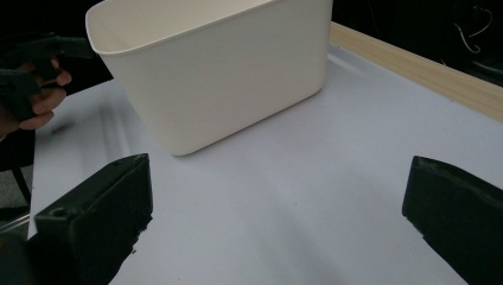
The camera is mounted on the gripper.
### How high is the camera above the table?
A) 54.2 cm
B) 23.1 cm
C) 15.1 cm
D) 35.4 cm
B

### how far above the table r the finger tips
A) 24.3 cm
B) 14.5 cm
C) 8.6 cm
B

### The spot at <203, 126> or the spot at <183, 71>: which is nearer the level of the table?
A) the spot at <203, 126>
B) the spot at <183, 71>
A

